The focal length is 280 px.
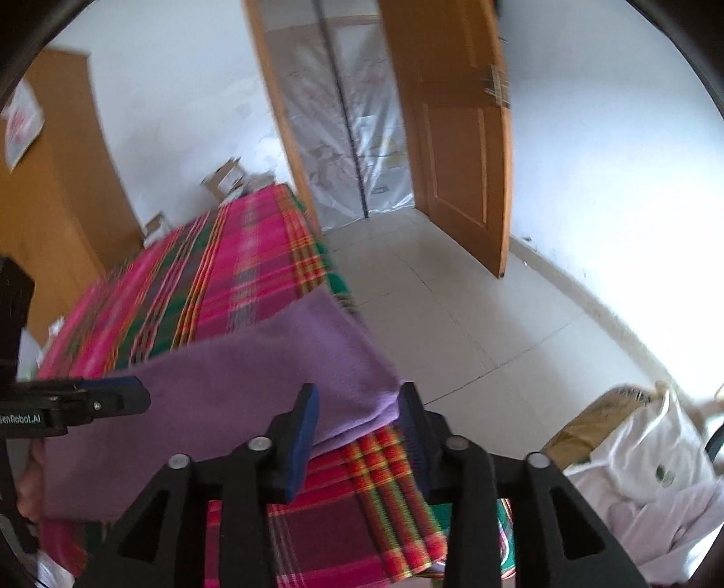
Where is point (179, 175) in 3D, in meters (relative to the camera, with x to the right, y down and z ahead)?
(-0.985, -0.778, 1.139)

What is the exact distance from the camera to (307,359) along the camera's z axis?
172 mm

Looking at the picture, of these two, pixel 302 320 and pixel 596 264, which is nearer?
pixel 302 320

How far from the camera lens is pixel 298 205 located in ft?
1.525

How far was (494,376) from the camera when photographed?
2.935ft

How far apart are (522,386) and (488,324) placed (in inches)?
12.68

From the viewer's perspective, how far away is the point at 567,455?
12.37 inches

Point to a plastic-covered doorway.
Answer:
(344,113)

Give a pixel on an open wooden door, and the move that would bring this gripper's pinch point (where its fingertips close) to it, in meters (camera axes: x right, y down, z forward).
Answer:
[457,135], offset (0.472, -0.919, 0.950)

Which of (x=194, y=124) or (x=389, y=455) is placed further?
(x=194, y=124)

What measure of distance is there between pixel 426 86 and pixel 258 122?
0.917 m

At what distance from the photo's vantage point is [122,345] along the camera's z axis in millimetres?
266

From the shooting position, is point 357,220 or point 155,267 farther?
point 357,220

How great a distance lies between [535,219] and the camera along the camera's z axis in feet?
3.659

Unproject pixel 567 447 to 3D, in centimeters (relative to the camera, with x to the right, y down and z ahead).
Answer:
(34.8, 21.7, 33.2)

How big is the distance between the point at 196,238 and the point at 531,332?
3.834 feet

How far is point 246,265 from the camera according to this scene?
0.325 metres

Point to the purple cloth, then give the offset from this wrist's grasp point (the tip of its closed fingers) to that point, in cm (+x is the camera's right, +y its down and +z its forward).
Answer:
[253,384], offset (-6.9, 0.6, 3.7)

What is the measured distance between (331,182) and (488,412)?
1.659 meters

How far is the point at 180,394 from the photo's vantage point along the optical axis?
0.171 meters
